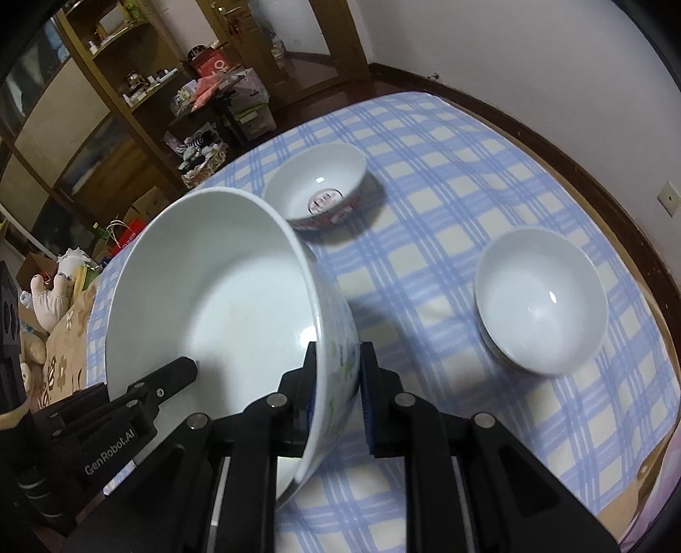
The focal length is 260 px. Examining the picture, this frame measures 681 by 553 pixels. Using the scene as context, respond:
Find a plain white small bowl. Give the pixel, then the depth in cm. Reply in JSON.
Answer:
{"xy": [540, 298], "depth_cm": 17.5}

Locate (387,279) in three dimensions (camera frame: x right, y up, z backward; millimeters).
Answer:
(42, 2, -227)

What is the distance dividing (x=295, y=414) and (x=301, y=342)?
65mm

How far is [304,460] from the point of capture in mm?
61

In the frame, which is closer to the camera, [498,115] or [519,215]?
[519,215]

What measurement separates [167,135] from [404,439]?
1.67 m

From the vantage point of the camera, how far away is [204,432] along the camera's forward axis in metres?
0.06

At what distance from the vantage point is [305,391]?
0.270 ft

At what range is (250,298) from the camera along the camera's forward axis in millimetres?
152

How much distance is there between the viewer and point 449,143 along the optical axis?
0.30 m

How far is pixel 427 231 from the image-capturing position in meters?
0.24

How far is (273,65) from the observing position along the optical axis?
1336 millimetres

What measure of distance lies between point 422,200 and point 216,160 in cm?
126.4

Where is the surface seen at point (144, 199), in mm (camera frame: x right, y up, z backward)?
(-1037, 439, -1058)

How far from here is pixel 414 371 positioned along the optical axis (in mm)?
185

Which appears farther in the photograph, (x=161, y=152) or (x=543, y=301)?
(x=161, y=152)

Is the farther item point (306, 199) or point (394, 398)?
point (306, 199)

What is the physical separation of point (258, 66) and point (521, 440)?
82.22 inches
